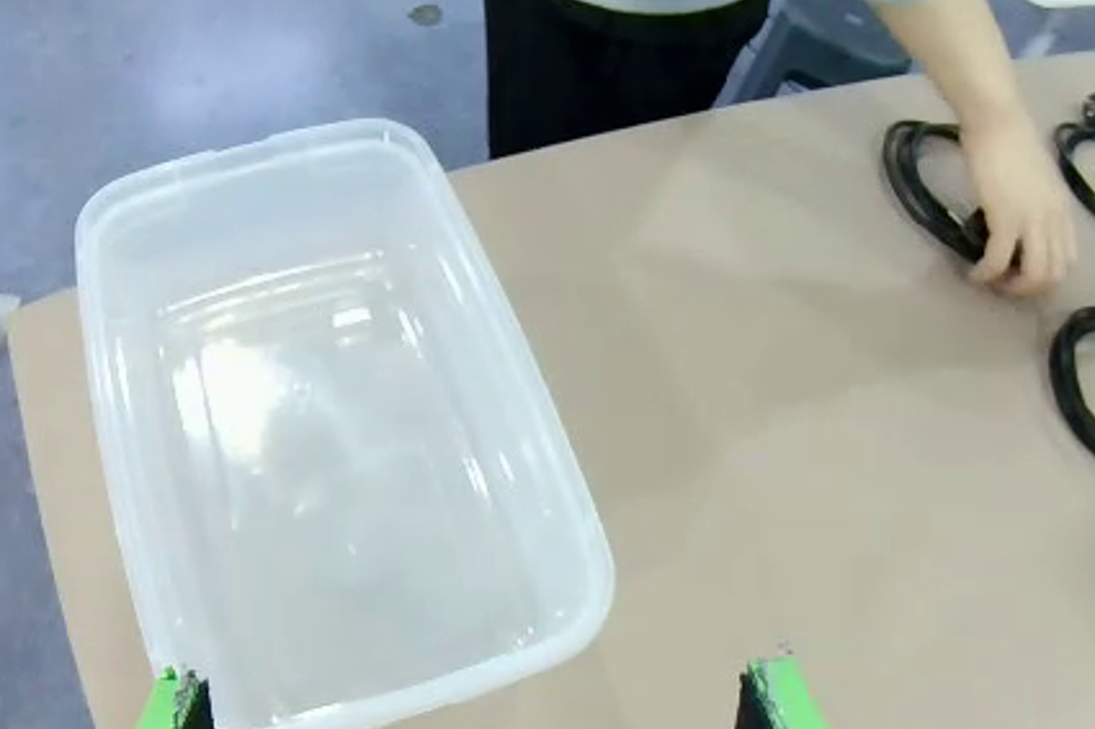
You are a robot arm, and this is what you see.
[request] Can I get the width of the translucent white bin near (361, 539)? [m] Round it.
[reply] 0.21
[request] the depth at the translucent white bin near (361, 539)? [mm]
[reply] 528
